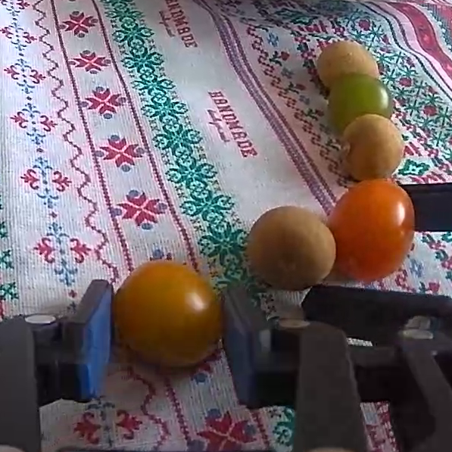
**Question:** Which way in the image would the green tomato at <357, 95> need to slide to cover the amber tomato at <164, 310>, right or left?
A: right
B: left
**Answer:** B

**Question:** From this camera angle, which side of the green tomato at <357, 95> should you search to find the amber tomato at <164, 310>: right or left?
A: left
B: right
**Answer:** A

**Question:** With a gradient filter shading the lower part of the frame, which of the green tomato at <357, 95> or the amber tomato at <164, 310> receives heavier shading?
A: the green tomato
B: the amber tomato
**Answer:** B

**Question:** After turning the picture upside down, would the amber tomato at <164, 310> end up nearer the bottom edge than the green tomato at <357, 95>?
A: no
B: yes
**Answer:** A

